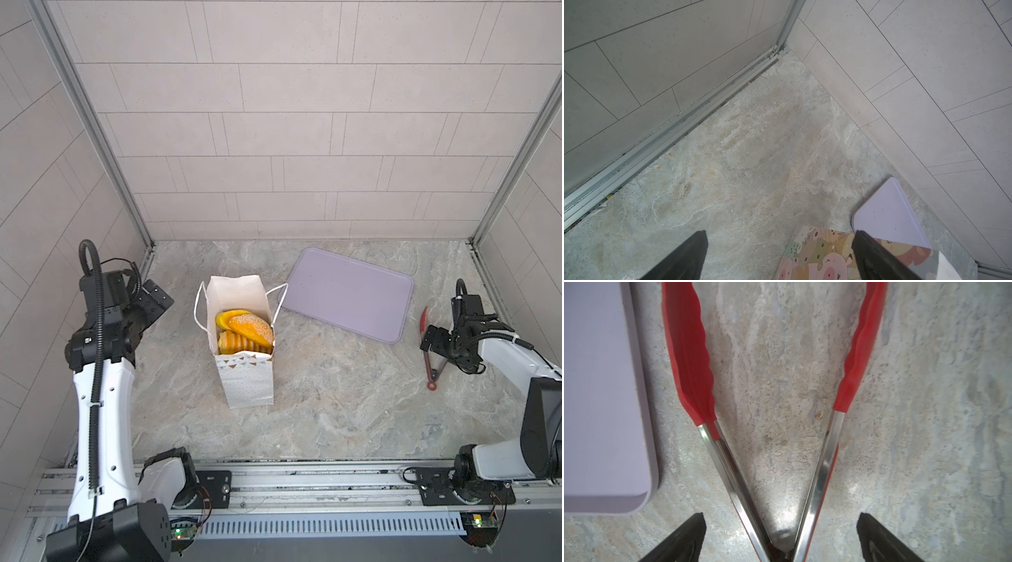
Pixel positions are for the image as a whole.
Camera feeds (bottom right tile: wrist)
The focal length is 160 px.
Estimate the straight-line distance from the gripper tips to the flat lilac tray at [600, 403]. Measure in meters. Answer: 0.179
